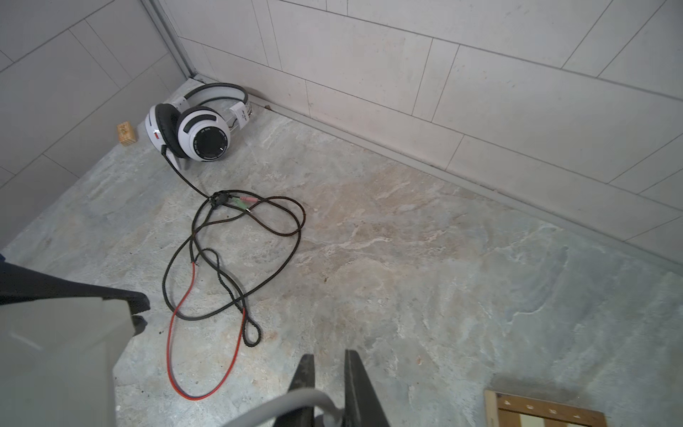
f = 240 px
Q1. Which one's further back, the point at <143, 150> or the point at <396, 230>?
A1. The point at <143, 150>

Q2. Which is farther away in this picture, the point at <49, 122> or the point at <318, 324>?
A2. The point at <49, 122>

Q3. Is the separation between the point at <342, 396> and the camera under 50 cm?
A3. Yes

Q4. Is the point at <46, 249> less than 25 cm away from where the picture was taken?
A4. No

